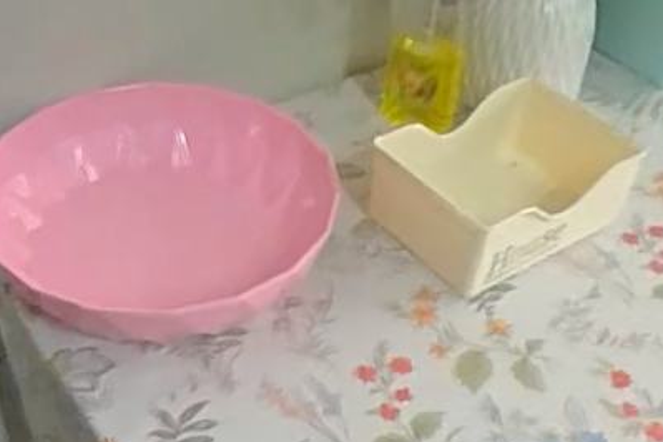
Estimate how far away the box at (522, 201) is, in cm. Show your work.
Edges: (394, 237), (607, 122)
Real size: about 17.2 cm
Size in the image = sqrt((607 - 394)^2 + (237 - 122)^2) = 242 px
Focal length: about 940 px
Distance from the camera = focal length * real size / size in the image = 940 * 17.2 / 242 = 66.8 cm
